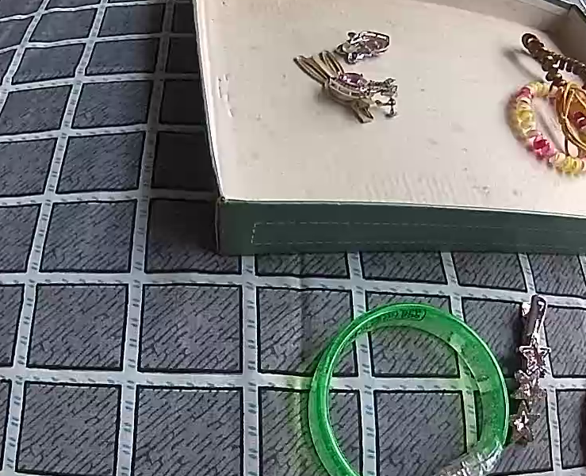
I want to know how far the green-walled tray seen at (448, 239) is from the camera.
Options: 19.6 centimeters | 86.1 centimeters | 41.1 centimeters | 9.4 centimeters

19.6 centimeters

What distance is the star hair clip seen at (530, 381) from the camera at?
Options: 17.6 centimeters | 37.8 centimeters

17.6 centimeters

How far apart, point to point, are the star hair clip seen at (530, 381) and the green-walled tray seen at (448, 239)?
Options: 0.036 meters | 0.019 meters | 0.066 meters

0.066 meters

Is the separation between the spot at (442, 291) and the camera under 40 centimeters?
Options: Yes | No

Yes

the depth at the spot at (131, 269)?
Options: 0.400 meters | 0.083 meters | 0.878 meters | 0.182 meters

0.182 meters

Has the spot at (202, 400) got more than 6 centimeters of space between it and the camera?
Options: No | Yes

Yes

